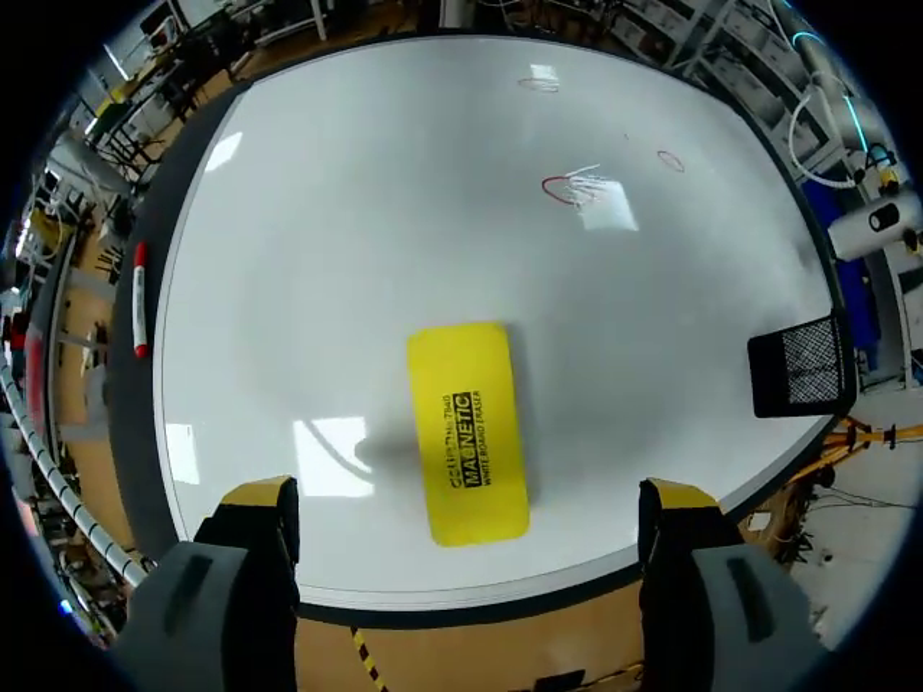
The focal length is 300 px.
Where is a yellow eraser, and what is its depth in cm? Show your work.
Position in the image: (463, 389)
Edges: (418, 440), (517, 428)
Apparent span = √((517 − 418)² + (440 − 428)²) = 100 px
True span ≈ 4.7 cm
Distance = focal length × true span / apparent span = 300 × 4.7 / 100 = 14.1 cm
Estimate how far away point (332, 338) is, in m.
0.168
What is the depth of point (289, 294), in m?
0.171
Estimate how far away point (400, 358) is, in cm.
16.8
